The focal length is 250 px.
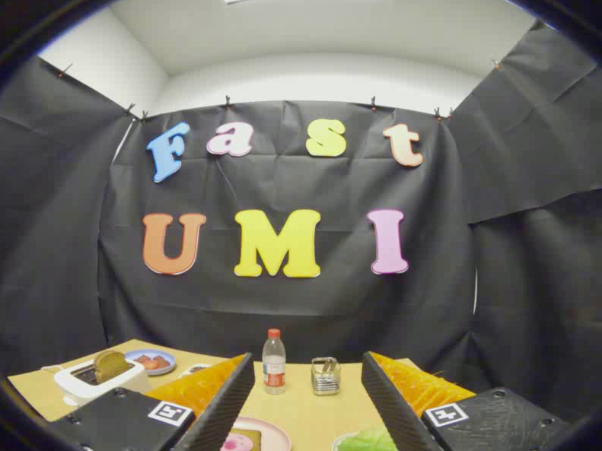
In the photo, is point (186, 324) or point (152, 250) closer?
point (186, 324)

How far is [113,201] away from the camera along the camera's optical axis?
994mm

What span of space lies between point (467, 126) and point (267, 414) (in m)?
1.542

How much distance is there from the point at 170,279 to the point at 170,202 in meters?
0.415

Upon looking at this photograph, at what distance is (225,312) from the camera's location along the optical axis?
938mm

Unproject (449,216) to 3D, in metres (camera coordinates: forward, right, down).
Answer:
(0.954, 0.659, -0.061)

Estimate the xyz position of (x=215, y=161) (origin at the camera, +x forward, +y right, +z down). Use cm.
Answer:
(111.8, -42.3, -36.6)

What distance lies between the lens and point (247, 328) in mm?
918

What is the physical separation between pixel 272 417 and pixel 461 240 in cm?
104.3

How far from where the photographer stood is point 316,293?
967 millimetres

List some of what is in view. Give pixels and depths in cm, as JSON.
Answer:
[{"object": "table", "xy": [310, 417], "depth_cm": 40.5}]

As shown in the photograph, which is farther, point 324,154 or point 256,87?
point 256,87

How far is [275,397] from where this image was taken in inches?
20.07

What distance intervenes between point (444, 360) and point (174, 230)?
1407mm

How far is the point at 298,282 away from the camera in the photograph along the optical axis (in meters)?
0.983

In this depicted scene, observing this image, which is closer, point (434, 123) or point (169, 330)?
point (169, 330)

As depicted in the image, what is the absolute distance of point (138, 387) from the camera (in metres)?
0.296

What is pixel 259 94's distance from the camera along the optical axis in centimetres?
125.2
